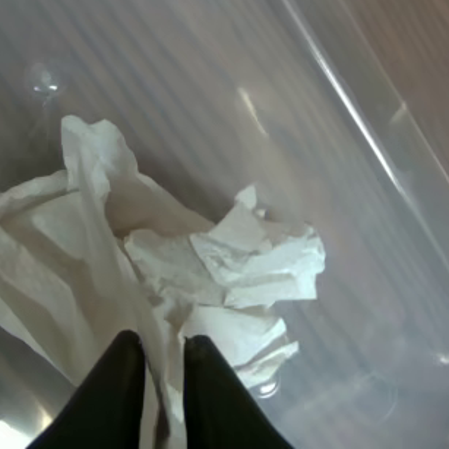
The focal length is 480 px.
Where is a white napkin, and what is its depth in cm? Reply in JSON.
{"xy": [94, 261], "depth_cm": 13.1}
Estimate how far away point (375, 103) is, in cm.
17.6
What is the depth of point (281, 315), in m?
0.168
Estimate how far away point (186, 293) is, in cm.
13.5
